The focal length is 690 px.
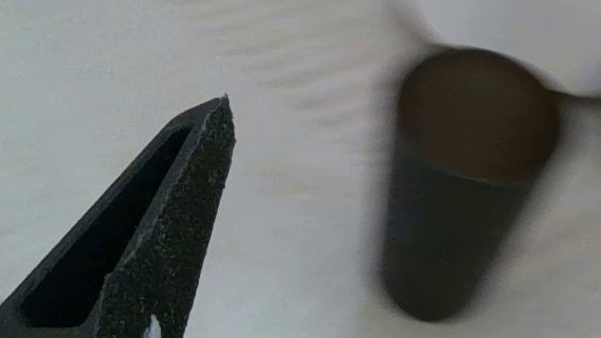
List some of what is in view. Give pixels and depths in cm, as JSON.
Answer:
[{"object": "cup", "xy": [456, 184], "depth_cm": 24.9}]

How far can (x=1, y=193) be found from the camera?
39.6 centimetres

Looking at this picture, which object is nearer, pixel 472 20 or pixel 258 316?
pixel 258 316

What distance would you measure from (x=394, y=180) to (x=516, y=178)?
0.161ft

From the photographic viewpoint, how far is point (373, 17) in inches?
20.67

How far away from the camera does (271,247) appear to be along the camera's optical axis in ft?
1.217

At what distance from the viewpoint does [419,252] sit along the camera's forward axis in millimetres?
292

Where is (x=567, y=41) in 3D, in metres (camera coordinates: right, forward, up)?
(0.165, 0.401, 0.079)

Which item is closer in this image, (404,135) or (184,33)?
(404,135)

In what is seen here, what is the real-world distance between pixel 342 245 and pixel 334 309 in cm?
4.0

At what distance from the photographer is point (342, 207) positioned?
1.283ft

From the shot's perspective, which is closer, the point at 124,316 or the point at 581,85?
the point at 124,316

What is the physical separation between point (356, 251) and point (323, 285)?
2.8 cm

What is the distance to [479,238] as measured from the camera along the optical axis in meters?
0.275

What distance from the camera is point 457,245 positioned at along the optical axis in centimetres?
28.0

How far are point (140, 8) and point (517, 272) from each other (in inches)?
13.11

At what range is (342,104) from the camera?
0.453 meters

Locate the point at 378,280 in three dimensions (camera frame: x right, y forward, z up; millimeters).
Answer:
(40, 343, -55)
